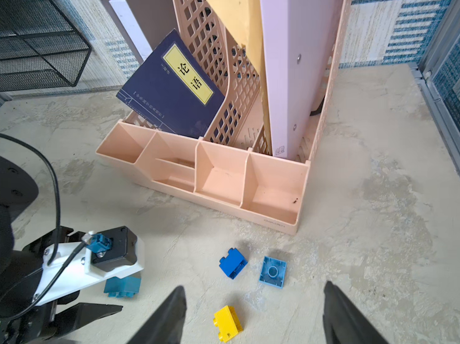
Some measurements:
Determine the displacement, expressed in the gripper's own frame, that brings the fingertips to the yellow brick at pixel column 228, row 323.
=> Shift 3 centimetres to the left, 16 centimetres down and 9 centimetres forward.
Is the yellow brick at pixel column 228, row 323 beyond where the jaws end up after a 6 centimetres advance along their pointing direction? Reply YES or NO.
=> YES
